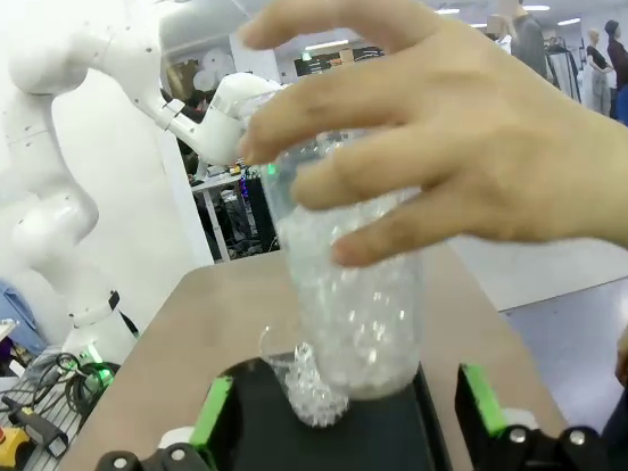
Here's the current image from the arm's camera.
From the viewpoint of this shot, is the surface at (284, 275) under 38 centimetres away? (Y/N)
N
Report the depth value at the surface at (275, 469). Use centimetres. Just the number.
34.9
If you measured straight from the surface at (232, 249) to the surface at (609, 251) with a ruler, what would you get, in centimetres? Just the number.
286.0
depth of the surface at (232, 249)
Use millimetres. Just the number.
3417
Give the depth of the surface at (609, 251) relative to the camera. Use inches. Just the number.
87.5
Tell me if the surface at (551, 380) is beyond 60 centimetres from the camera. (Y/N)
Y
